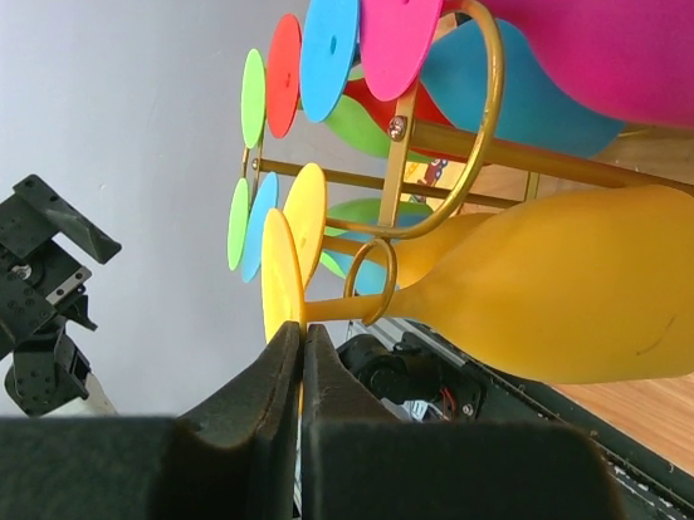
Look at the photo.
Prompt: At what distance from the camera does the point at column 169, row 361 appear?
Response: 33.9 inches.

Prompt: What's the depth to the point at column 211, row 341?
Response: 34.8 inches.

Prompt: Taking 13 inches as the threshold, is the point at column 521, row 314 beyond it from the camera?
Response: No.

